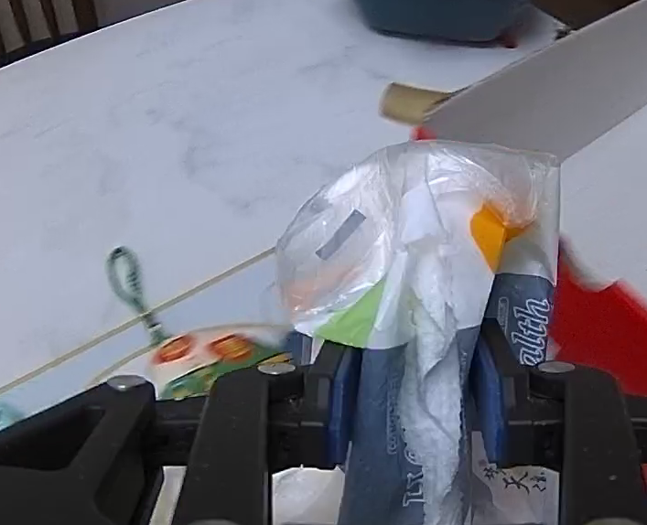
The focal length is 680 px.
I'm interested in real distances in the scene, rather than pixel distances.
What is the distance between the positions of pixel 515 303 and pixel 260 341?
22.4cm

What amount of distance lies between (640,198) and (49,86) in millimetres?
465

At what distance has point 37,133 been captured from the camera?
0.49m

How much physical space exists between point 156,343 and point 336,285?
26.9 centimetres

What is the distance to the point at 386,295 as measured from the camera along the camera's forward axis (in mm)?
127

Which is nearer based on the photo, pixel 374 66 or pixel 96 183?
pixel 96 183

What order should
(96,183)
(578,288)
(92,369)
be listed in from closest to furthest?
(578,288), (92,369), (96,183)

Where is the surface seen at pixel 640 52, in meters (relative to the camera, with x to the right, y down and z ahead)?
(0.218, -0.143, 0.421)

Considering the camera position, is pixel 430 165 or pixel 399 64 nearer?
pixel 430 165

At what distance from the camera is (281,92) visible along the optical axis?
506 millimetres

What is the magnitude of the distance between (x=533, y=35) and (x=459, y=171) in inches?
18.36

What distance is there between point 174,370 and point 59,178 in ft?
0.69

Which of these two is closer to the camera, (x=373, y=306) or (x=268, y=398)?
(x=268, y=398)

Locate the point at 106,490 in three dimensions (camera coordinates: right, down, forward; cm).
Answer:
(-2.6, 2.8, 7.6)

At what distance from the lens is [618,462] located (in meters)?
0.07

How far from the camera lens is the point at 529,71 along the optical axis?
1.164ft

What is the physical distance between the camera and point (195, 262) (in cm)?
41.4

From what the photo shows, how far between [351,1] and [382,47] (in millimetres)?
77

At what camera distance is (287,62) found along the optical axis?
20.86 inches

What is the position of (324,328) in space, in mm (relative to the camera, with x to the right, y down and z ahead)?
(0, 13, 131)

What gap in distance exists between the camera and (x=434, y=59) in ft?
1.73

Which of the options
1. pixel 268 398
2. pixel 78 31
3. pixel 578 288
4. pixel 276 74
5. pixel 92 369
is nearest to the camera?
pixel 268 398

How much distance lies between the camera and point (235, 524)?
0.07 metres
